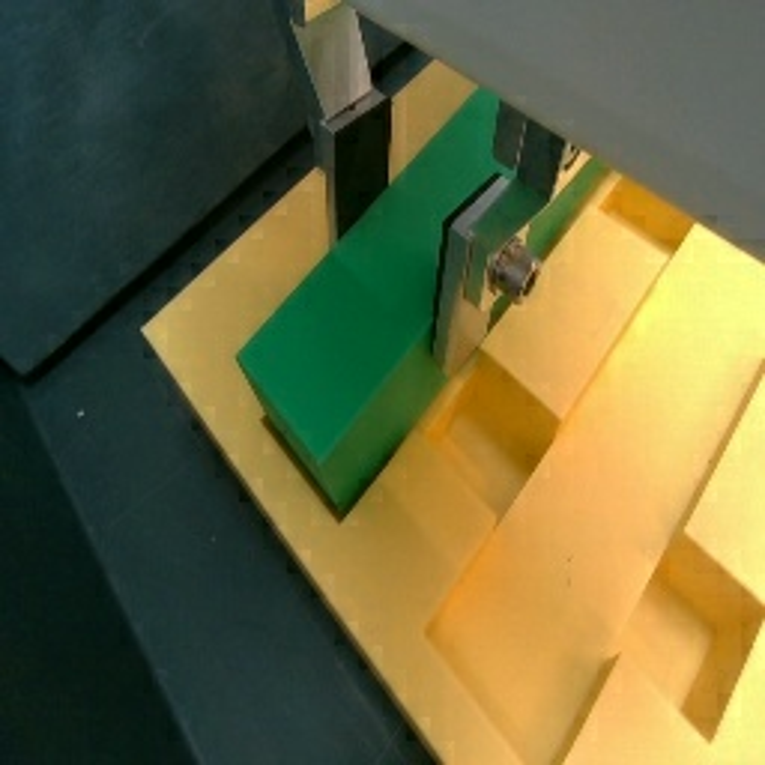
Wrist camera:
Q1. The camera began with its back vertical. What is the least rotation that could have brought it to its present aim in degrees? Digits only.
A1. 57

